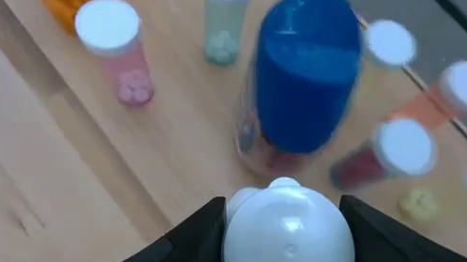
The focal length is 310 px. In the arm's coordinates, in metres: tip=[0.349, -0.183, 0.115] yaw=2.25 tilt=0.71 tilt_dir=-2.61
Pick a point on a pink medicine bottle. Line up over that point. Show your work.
Pink medicine bottle: pixel (108, 21)
Spot straight below the gripper: (280, 210)
Offset right in the picture ≈ -0.073 m
Offset up in the picture ≈ 0.080 m
Picture right, in the arm's axes = (cos(yaw), sin(yaw)) = (cos(2.25), sin(2.25)) = (-0.628, 0.778)
Picture up, in the arm's axes = (-sin(yaw), cos(yaw)) = (-0.778, -0.628)
Move = offset right × picture right + offset up × picture up = -0.073 × (-0.628, 0.778) + 0.080 × (-0.778, -0.628) = (-0.016, -0.107) m
New position = tip + move = (0.349, -0.183) + (-0.016, -0.107) = (0.333, -0.290) m
Distance to move = √((-0.016)² + (-0.107)²) = 0.108 m
Lined up to begin with (within 0.02 m)? 0.108 ≥ 0.02, so no
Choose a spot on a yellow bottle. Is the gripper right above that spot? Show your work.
Yellow bottle: pixel (68, 2)
Spot straight below the gripper: (280, 210)
Offset right in the picture ≈ -0.112 m
Offset up in the picture ≈ 0.122 m
Picture right, in the arm's axes = (cos(yaw), sin(yaw)) = (cos(2.25), sin(2.25)) = (-0.628, 0.778)
Picture up, in the arm's axes = (-sin(yaw), cos(yaw)) = (-0.778, -0.628)
Move = offset right × picture right + offset up × picture up = -0.112 × (-0.628, 0.778) + 0.122 × (-0.778, -0.628) = (-0.025, -0.164) m
New position = tip + move = (0.349, -0.183) + (-0.025, -0.164) = (0.324, -0.347) m
Distance to move = √((-0.025)² + (-0.164)²) = 0.166 m
Lined up (within 0.02 m)? 0.166 ≥ 0.02, so no
